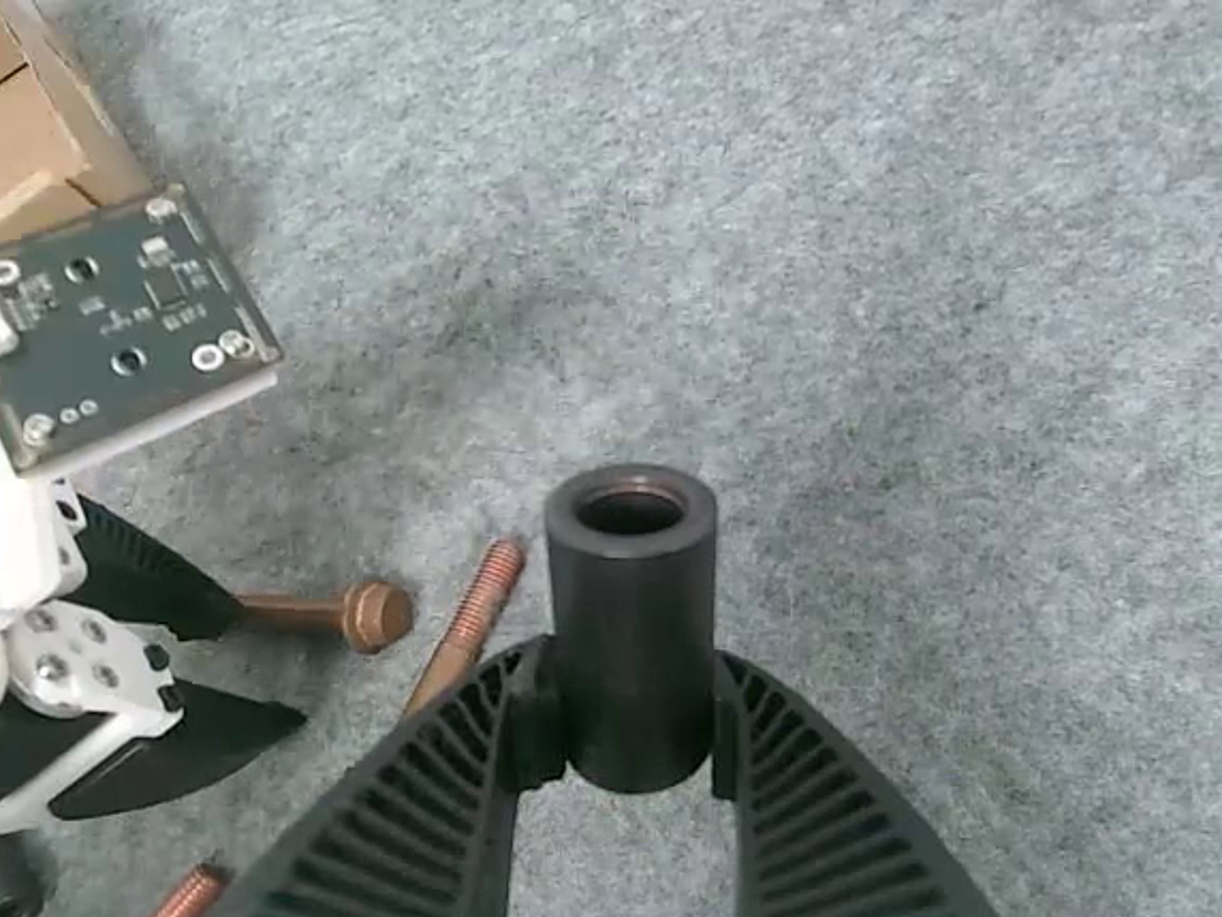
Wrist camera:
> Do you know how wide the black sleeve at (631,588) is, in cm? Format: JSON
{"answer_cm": 2.0}
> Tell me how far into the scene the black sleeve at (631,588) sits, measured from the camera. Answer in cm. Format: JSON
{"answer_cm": 10.8}
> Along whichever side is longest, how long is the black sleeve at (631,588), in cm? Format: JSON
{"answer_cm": 4.3}
